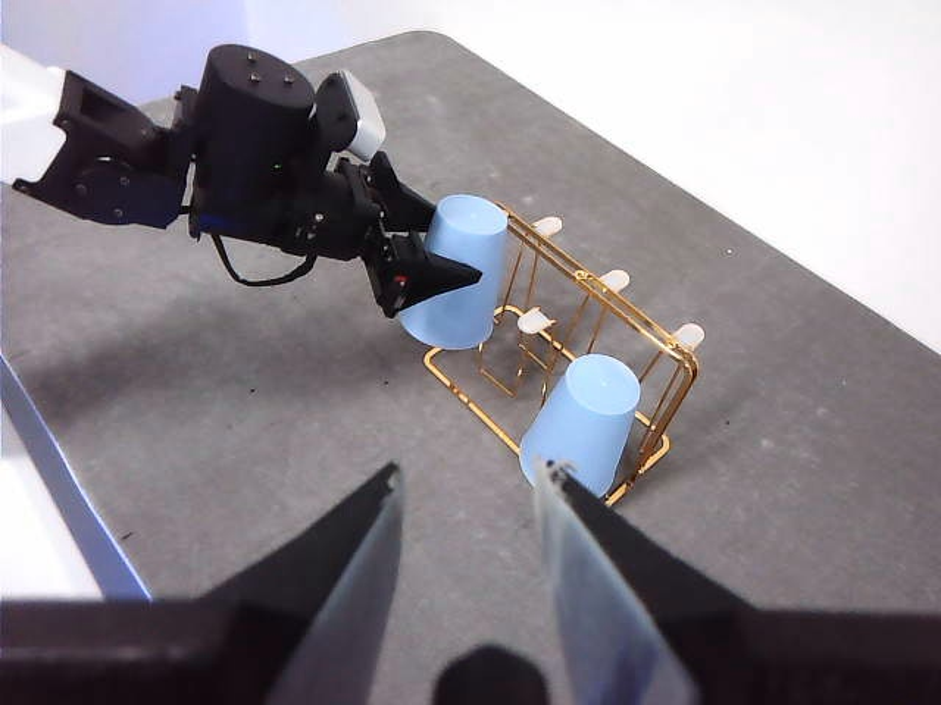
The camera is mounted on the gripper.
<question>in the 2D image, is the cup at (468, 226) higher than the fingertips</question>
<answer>yep</answer>
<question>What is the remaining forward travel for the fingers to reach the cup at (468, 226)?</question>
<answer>0.355 meters</answer>
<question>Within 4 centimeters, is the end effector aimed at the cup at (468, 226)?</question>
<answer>yep</answer>
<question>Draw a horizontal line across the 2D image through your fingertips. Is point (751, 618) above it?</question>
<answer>nope</answer>
